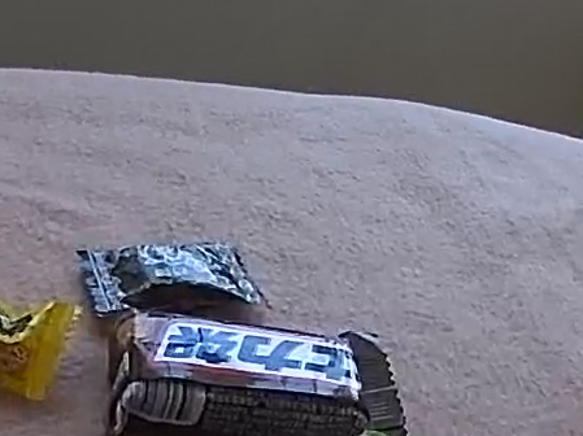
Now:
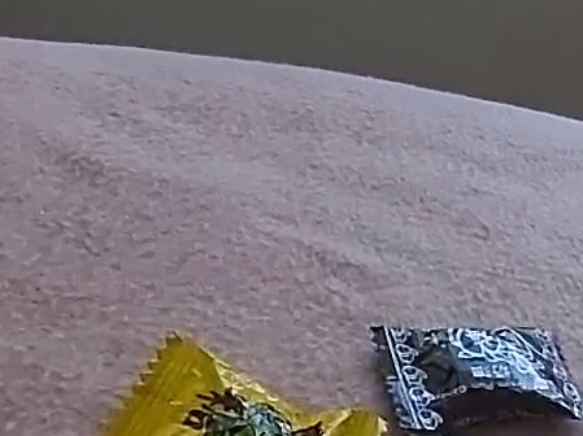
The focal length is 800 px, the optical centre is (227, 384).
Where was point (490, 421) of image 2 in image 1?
[172, 308]
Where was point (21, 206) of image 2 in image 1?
out of view
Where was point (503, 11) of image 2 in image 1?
[257, 11]
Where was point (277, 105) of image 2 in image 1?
[12, 99]
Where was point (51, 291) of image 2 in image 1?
out of view
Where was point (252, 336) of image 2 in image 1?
out of view
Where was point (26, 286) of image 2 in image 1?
out of view
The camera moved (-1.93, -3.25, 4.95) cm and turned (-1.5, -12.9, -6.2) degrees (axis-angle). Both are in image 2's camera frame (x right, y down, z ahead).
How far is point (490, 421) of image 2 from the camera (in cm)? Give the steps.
In image 1: (172, 308)
Lens distortion: too large to triangulate
Depth by eye ≈ 16.6 cm
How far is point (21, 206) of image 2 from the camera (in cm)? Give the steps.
In image 1: out of view, so can't triangulate
Depth by eye ≈ 18.2 cm
